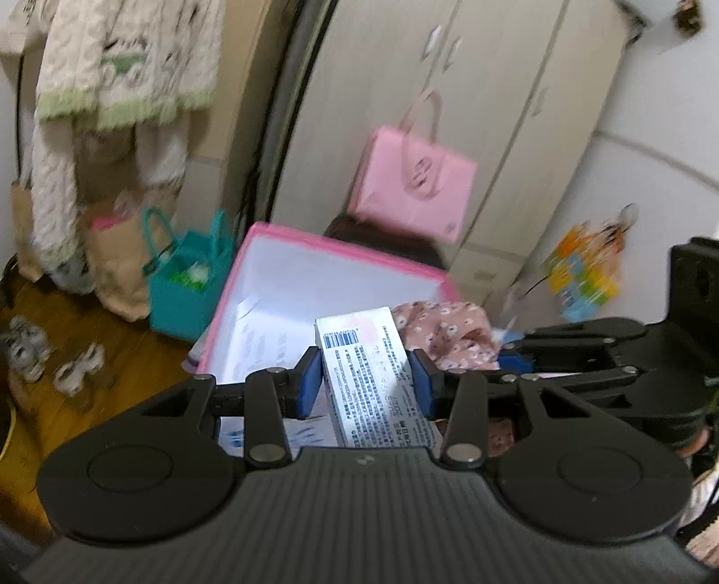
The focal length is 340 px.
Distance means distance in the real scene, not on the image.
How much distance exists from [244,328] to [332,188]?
2.409 feet

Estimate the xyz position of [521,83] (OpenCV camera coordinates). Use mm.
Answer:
(506, -618, 854)

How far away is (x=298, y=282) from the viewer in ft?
1.09

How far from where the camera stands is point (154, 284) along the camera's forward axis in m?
0.74

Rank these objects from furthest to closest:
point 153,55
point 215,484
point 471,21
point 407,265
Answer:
point 471,21, point 153,55, point 407,265, point 215,484

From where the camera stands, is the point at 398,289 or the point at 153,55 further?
the point at 153,55

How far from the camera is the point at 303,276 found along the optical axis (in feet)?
1.08

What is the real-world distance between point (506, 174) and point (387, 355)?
109.1 cm

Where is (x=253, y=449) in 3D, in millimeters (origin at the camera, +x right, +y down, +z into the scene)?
(-22, 35, 60)

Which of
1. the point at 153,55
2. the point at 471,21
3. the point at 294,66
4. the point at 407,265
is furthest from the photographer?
the point at 294,66

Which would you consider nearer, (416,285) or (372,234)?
(416,285)

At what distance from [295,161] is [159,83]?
457mm

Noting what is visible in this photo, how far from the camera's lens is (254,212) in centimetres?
111.0

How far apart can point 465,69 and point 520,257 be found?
0.78 m

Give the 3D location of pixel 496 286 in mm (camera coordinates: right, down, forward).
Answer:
(566, 40, 1347)

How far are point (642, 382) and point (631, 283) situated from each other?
96.9cm

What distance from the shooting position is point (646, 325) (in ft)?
0.52

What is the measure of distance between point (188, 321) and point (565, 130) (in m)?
1.37

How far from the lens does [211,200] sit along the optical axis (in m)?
1.06

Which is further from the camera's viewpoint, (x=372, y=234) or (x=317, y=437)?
(x=372, y=234)

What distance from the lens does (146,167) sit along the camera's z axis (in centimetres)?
83.0

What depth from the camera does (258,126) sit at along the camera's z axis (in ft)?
3.46

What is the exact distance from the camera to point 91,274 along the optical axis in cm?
76.5
